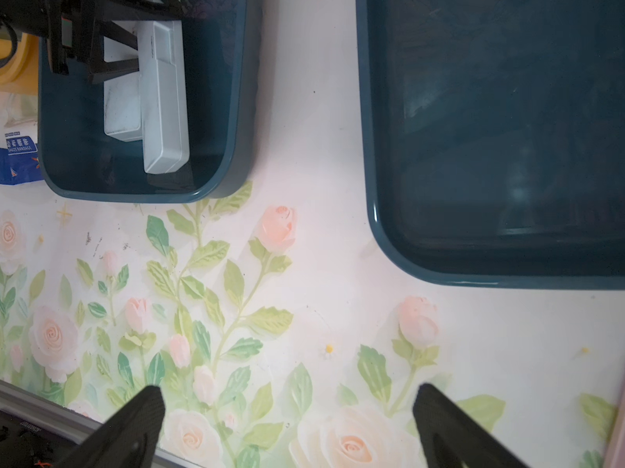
The distance from the camera to point x=537, y=211 is 226 millimetres.
The front-to-back separation from point x=472, y=355 back to point x=109, y=245 is 93 millimetres.
When point x=269, y=85 and point x=532, y=364 are compared by distance to the camera, the closer is point x=532, y=364.
Along the camera's viewing axis, point x=483, y=58 is 236 millimetres out.
